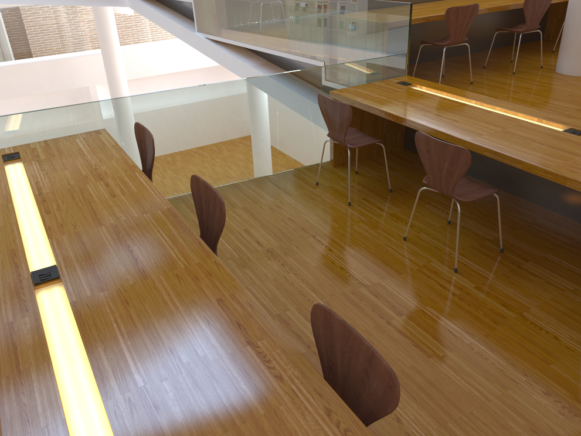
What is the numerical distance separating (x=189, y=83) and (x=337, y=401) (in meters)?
14.8

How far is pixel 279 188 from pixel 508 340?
200cm

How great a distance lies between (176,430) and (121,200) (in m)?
1.38

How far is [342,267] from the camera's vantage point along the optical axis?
2897 mm

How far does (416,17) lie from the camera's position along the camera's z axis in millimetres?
4490

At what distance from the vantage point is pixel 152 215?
2231 mm

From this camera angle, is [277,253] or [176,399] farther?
[277,253]

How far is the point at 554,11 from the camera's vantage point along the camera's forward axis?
6.27 metres

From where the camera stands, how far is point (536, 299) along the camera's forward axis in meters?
2.57

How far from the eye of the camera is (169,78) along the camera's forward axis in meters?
14.7

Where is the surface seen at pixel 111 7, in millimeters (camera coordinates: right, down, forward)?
(-3869, -4547, 11248)

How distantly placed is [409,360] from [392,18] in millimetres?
2961

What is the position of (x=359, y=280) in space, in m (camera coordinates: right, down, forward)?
(0.37, 0.33, 2.78)

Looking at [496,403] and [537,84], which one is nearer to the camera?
[496,403]

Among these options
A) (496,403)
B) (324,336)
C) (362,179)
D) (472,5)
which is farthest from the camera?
(472,5)

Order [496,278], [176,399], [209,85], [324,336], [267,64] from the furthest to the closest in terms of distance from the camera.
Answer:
[267,64] > [209,85] > [496,278] > [324,336] > [176,399]

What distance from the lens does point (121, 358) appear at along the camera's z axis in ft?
4.81

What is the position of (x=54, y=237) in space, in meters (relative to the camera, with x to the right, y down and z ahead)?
(-0.96, 0.08, 2.11)

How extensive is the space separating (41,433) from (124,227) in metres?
1.02

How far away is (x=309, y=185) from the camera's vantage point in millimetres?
3873

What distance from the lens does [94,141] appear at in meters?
3.12

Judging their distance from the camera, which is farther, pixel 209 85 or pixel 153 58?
pixel 153 58

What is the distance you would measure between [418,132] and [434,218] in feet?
2.55
